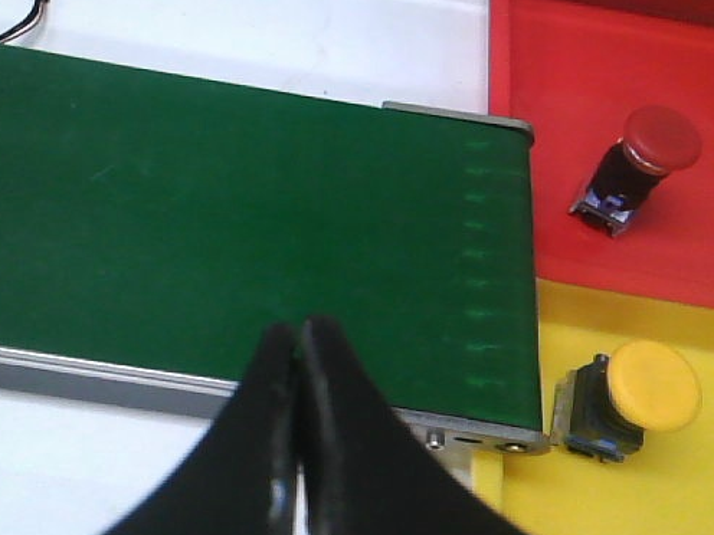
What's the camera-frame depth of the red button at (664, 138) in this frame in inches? 14.0 inches
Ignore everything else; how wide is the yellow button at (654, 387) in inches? 1.4 inches
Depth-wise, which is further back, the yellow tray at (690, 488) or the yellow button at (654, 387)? the yellow tray
